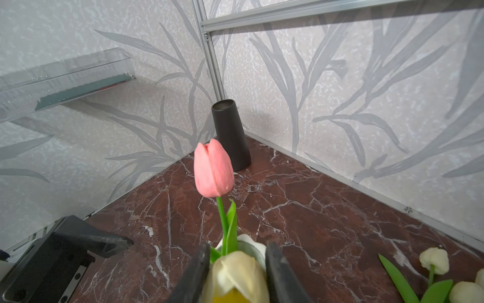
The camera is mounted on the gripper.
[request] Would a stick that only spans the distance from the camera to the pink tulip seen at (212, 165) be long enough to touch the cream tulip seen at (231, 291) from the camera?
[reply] Yes.
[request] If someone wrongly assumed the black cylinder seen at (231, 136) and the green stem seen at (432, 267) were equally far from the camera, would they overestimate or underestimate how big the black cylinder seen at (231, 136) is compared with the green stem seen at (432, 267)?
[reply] Underestimate.
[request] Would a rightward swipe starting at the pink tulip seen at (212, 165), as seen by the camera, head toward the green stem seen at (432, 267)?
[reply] Yes.
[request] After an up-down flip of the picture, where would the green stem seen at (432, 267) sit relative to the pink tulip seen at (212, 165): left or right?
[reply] Right.
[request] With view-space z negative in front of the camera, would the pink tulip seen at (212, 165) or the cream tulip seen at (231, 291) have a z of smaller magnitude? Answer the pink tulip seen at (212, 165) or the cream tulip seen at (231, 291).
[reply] The cream tulip.
